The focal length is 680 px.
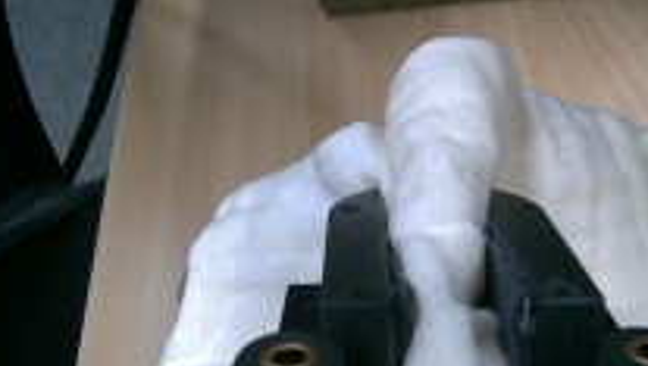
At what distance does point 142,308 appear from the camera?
242 millimetres

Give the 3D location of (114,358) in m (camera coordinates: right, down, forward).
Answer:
(-0.070, 0.059, 0.232)

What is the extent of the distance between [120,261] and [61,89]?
3.570 feet

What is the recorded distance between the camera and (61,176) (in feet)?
1.77

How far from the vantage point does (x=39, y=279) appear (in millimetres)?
327

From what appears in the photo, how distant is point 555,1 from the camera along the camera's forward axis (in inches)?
11.53

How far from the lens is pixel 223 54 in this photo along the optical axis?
30.6 cm

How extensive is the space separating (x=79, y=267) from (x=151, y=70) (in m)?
0.10

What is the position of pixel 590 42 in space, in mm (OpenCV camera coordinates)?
(111, -59, 276)

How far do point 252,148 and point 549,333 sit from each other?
212 millimetres

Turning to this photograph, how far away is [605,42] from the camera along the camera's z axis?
0.28 meters

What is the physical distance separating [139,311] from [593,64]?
0.20m

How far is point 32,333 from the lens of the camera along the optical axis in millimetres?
316

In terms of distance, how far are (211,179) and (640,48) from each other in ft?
0.59

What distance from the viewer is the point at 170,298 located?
0.794ft

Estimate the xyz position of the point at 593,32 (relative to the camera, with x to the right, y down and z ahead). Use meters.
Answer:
(0.113, -0.063, 0.279)

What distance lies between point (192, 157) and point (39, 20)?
123.0 centimetres

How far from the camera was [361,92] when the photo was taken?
281mm
